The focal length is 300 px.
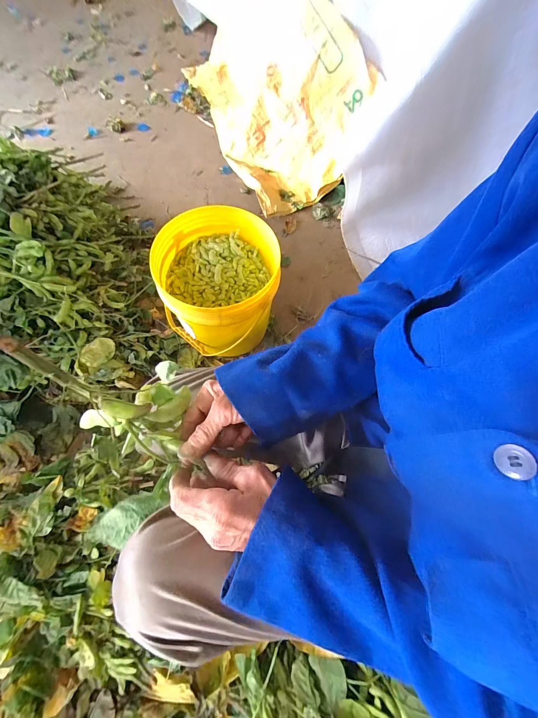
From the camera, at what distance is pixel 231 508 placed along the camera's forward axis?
233 mm

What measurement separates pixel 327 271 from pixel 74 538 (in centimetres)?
87.3

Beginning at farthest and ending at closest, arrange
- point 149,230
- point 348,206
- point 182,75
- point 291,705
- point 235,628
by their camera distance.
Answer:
point 182,75, point 149,230, point 348,206, point 291,705, point 235,628

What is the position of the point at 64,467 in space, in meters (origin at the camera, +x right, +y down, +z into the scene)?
(-0.386, 0.205, 0.560)

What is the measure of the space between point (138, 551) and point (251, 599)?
0.110 metres

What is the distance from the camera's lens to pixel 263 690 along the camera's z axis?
1.462 feet

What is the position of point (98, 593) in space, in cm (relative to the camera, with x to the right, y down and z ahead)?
(-27.9, 38.3, 48.5)

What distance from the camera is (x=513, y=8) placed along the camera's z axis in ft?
1.852

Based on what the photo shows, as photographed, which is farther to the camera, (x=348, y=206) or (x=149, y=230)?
(x=149, y=230)

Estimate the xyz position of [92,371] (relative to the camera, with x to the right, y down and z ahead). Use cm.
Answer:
(-38.8, 2.7, 65.3)

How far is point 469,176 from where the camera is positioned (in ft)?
2.638

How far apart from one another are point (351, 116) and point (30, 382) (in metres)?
1.152

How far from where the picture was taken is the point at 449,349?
19.9cm

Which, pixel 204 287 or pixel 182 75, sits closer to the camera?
pixel 204 287

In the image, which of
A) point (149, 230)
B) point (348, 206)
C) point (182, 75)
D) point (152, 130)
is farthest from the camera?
point (182, 75)

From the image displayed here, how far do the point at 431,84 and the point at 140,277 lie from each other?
2.502ft

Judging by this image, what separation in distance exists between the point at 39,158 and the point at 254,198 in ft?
1.912

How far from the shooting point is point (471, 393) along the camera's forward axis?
0.179 metres

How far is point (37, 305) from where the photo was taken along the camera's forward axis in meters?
0.629

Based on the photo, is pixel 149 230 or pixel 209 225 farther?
pixel 149 230

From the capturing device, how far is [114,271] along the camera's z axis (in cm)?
79.6

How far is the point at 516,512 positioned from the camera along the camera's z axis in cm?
14.8

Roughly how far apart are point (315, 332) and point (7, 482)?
736 mm
